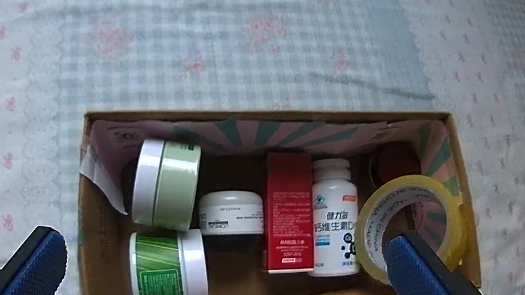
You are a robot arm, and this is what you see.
Input: How long is the red carton physically?
Output: 4.1 inches
Input: What's the depth to the yellow tape roll?
Output: 11.8 inches
Input: If I'm looking through this camera, how far away is the white pill bottle?
Output: 12.6 inches
